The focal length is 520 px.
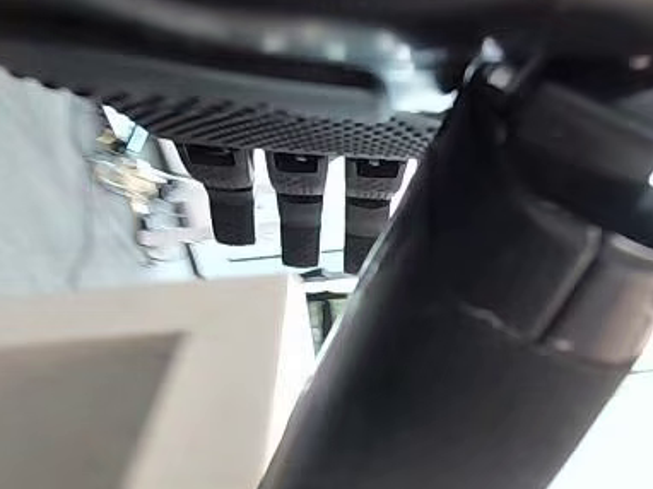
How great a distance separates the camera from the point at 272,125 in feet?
0.253

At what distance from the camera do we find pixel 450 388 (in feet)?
0.205

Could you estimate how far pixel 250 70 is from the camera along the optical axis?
0.062m

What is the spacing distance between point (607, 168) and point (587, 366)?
24 millimetres

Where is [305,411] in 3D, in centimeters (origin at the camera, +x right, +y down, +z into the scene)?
(-0.3, 2.5, 7.7)

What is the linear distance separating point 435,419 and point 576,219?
1.19 inches

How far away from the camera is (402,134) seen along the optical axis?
7.7 cm

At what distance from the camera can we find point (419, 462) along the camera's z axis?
6.6 cm

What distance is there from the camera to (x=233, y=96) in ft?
0.222

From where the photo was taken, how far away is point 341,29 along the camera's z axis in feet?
0.185

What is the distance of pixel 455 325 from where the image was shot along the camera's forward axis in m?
0.060

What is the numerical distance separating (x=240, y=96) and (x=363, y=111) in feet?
0.051

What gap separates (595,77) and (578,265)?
0.021 meters

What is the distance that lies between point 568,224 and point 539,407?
23 mm

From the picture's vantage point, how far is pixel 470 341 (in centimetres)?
6.0

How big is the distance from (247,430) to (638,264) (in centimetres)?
21.6

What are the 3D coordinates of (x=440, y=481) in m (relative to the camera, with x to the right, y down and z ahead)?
(0.015, 0.032, 0.067)

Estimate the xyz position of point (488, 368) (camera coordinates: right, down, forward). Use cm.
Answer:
(2.0, 1.5, 6.0)
